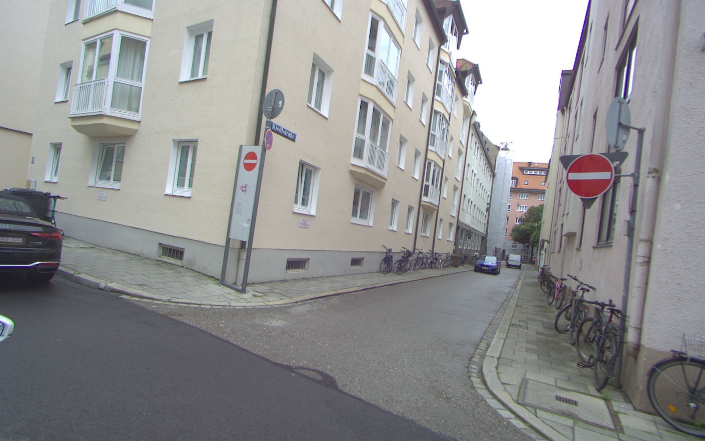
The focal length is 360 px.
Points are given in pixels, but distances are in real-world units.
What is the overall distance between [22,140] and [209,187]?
16520mm

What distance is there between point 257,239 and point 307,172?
2758 mm

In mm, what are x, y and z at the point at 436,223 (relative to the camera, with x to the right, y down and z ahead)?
(5338, -387, 23413)

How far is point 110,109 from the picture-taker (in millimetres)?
9901

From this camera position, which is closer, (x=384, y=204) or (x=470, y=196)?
(x=384, y=204)

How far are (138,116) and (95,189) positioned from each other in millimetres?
2878

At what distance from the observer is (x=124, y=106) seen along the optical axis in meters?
10.3

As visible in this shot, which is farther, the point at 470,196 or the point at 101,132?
the point at 470,196

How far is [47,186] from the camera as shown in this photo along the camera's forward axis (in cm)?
1307

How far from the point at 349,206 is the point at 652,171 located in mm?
8713

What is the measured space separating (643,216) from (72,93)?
16.1m

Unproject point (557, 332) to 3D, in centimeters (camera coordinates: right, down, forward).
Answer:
(443, 213, 790)

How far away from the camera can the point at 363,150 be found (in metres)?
13.2

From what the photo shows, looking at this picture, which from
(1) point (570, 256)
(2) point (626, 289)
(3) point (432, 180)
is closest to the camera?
(2) point (626, 289)

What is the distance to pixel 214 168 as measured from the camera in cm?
827

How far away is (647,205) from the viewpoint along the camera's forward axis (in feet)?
15.3

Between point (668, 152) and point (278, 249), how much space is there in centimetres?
755

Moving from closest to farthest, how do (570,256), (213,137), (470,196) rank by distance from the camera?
(213,137) → (570,256) → (470,196)

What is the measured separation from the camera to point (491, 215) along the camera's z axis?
50674mm

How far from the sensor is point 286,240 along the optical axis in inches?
371

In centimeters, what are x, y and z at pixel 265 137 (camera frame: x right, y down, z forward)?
(-200, -200, 815)

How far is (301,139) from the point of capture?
9.52m

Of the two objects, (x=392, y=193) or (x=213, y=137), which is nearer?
(x=213, y=137)
